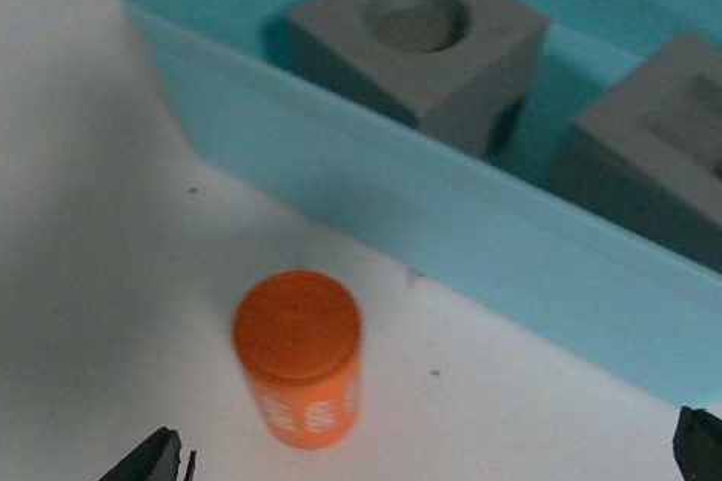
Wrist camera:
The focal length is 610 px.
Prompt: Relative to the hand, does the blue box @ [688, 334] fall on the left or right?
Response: right

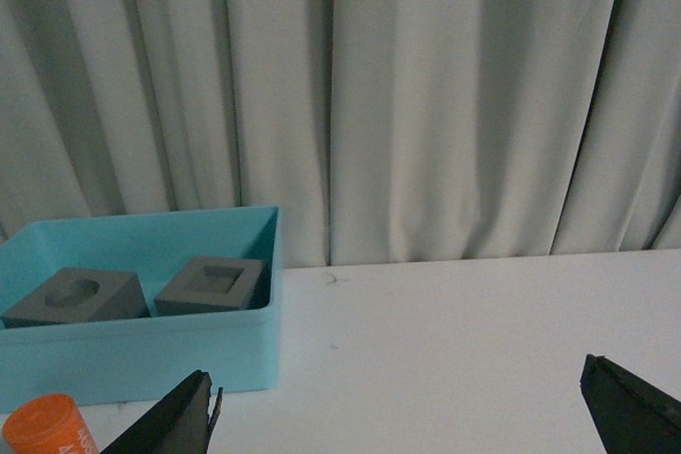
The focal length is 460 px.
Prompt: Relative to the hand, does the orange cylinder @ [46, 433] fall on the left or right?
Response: left

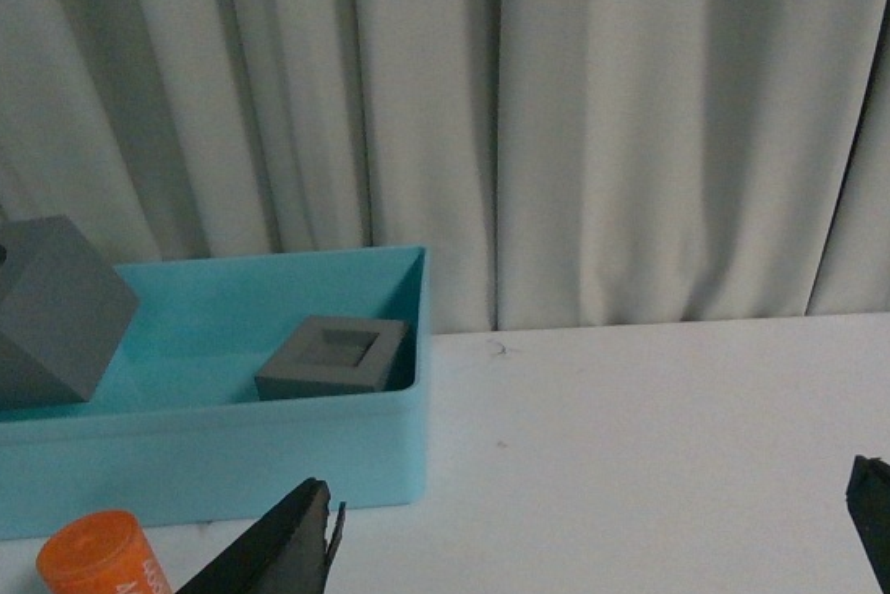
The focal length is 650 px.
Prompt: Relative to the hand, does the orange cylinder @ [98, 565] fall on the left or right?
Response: left

